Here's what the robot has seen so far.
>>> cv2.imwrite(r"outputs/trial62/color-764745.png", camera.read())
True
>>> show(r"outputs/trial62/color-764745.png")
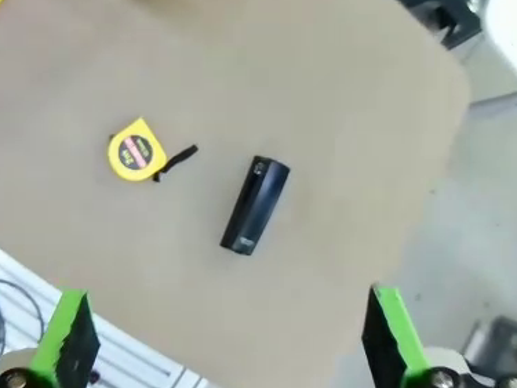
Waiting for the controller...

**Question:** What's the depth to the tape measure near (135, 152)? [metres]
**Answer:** Measured from the camera, the tape measure near (135, 152) is 0.549 meters away.

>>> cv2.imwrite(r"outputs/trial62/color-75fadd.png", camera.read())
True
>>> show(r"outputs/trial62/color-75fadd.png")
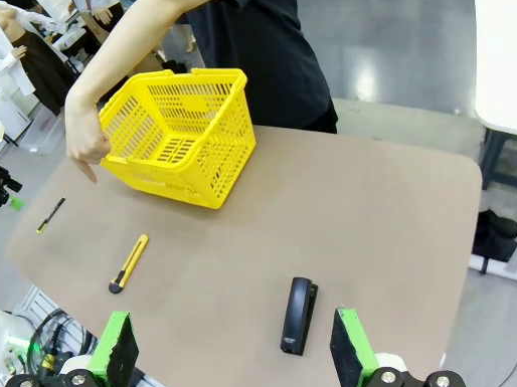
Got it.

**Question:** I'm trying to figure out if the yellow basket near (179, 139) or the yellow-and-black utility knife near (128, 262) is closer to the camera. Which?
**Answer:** For the yellow basket near (179, 139) versus the yellow-and-black utility knife near (128, 262), closer to the camera is the yellow-and-black utility knife.

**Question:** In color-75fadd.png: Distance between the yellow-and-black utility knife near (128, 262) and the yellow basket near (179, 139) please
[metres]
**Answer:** The distance from the yellow-and-black utility knife near (128, 262) to the yellow basket near (179, 139) is 0.354 meters.

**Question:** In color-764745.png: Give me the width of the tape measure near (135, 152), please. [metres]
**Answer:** Edge to edge, the tape measure near (135, 152) spans 0.060 meters.

